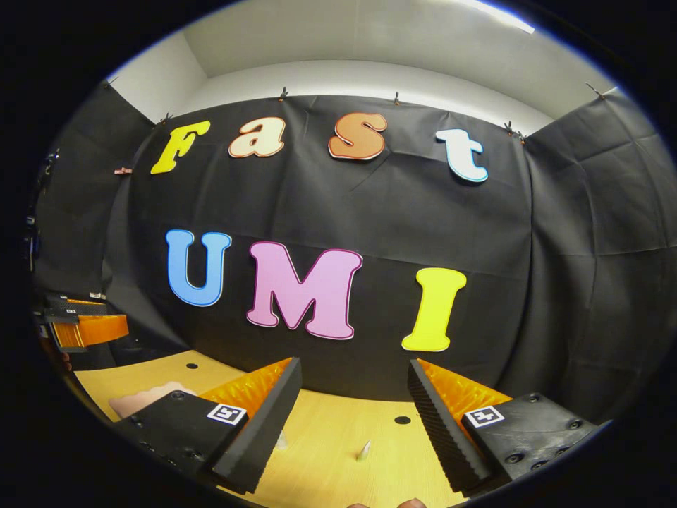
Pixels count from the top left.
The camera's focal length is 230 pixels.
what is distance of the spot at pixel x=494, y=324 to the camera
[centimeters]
Around 59.3 centimeters.
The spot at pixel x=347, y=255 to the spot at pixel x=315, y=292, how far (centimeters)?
Around 15.6 centimeters.
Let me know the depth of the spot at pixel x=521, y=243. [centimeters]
Around 59.5 centimeters.
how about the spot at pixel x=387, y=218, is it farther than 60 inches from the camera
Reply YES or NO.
NO.
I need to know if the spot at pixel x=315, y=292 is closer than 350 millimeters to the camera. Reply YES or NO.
NO.
